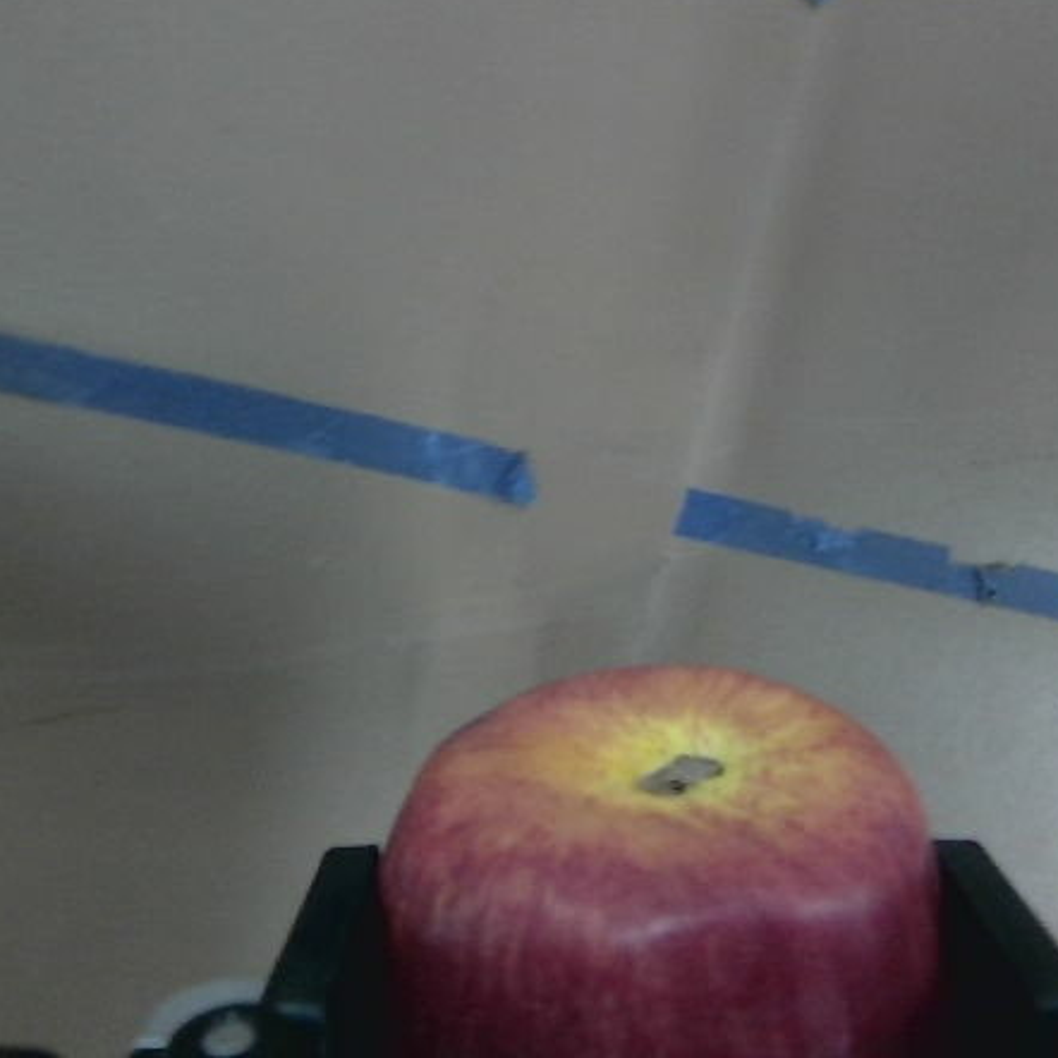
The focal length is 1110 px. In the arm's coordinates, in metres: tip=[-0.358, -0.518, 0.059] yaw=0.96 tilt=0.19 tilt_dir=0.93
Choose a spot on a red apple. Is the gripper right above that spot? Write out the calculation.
Red apple: at (654, 860)
Going straight down, the gripper lands at: (565, 737)
Gap right in the image: about -0.008 m, after correcting for the viewing angle (in raw pixels, the point is right of the landing spot)
Gap up in the image: about 0.022 m, after correcting for the viewing angle (in raw pixels, the point is below the landing spot)
Image right, in the arm's axes = (cos(yaw), sin(yaw)) = (cos(0.96), sin(0.96)) = (0.574, 0.819)
Image up, in the arm's axes = (-sin(yaw), cos(yaw)) = (-0.819, 0.574)
Move = gap right * image right + gap up * image up = -0.008 * (0.574, 0.819) + 0.022 * (-0.819, 0.574) = (-0.023, 0.006) m
Target = tip + move = (-0.358, -0.518) + (-0.023, 0.006) = (-0.381, -0.512) m
Distance to move = sqrt((-0.023)^2 + 0.006^2) = 0.024 m
Lined up (within 0.02 m)? 0.024 >= 0.02, so no
